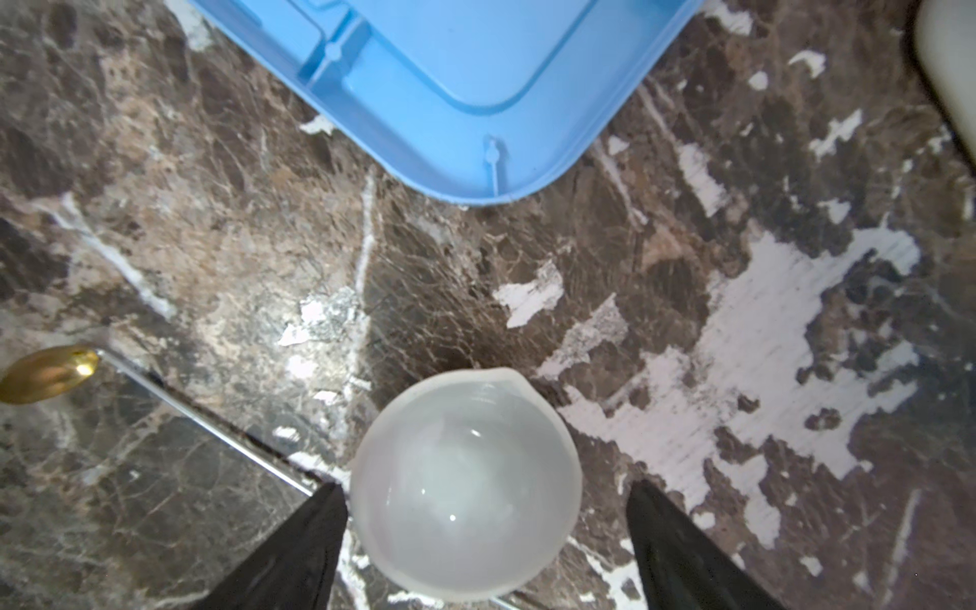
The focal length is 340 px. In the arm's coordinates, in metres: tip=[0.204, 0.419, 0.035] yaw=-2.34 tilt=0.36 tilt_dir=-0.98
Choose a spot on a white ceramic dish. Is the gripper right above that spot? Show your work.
White ceramic dish: pixel (459, 464)
Spot straight below the gripper: (478, 481)
Gap right in the image ~ -0.006 m
Gap up in the image ~ 0.005 m
Image right, in the arm's axes = (cos(yaw), sin(yaw)) = (cos(-2.34), sin(-2.34)) = (-0.696, -0.718)
Image up, in the arm's axes = (-sin(yaw), cos(yaw)) = (0.718, -0.696)
Move = gap right * image right + gap up * image up = -0.006 * (-0.696, -0.718) + 0.005 * (0.718, -0.696) = (0.008, 0.001) m
Target = tip + move = (0.204, 0.419) + (0.008, 0.001) = (0.212, 0.420) m
Length of the move = sqrt(0.008**2 + 0.001**2) = 0.008 m
Lined up (within 0.02 m)? 0.008 < 0.02, so yes
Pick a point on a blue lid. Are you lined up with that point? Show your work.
Blue lid: pixel (449, 79)
Spot straight below the gripper: (478, 481)
Gap right in the image ~ -0.008 m
Gap up in the image ~ 0.110 m
Image right, in the arm's axes = (cos(yaw), sin(yaw)) = (cos(-2.34), sin(-2.34)) = (-0.696, -0.718)
Image up, in the arm's axes = (-sin(yaw), cos(yaw)) = (0.718, -0.696)
Move = gap right * image right + gap up * image up = -0.008 * (-0.696, -0.718) + 0.110 * (0.718, -0.696) = (0.085, -0.071) m
Target = tip + move = (0.204, 0.419) + (0.085, -0.071) = (0.289, 0.348) m
Length of the move = sqrt(0.085**2 + (-0.071)**2) = 0.111 m
Lined up (within 0.02 m)? 0.111 >= 0.02, so no
